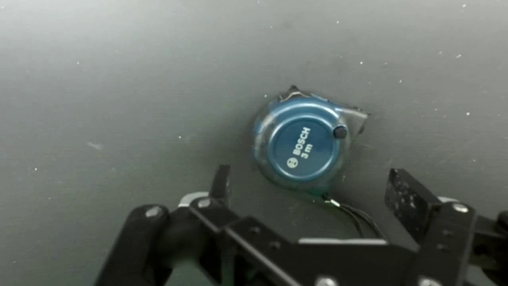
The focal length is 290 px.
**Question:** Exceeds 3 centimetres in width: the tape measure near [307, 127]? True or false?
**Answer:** true

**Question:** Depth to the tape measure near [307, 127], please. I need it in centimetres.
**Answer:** About 17 centimetres.

